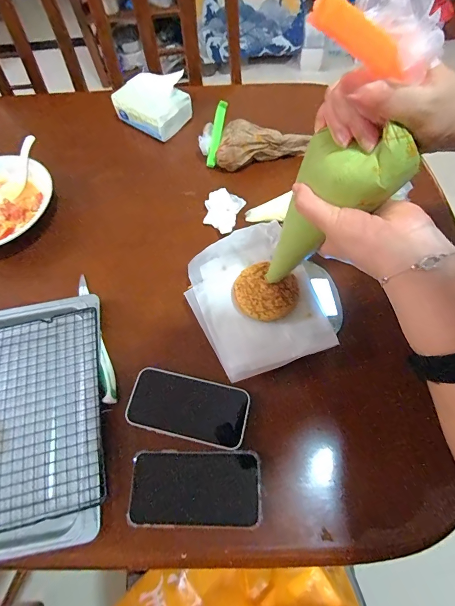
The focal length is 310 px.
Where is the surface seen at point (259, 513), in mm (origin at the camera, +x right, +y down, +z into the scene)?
(35, 236, 351)

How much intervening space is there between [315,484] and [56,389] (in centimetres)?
34.3

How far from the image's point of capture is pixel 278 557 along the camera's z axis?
341 millimetres

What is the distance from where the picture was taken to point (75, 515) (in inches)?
13.98

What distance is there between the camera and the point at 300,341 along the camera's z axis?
392 millimetres

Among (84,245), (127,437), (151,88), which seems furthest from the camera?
(151,88)

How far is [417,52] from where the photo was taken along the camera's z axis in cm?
19.2

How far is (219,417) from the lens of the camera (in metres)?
0.397

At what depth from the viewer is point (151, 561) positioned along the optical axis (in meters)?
0.350

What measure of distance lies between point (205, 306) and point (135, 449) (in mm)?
200

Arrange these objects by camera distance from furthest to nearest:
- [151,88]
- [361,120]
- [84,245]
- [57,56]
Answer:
1. [57,56]
2. [151,88]
3. [84,245]
4. [361,120]

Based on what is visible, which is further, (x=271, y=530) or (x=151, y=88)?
(x=151, y=88)

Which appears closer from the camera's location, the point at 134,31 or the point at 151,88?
the point at 151,88

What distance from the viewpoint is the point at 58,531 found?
13.80 inches

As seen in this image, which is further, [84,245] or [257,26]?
[257,26]

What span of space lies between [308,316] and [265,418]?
0.141 metres

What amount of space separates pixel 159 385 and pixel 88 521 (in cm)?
16.3

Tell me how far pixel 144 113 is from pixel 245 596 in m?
0.740

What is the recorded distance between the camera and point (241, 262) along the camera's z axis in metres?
0.448

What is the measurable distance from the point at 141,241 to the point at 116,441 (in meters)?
0.319

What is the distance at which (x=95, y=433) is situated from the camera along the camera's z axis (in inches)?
15.08

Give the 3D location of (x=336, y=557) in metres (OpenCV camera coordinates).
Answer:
(0.119, 0.277, 0.340)

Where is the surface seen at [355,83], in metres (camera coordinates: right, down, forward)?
(0.085, -0.145, 0.207)
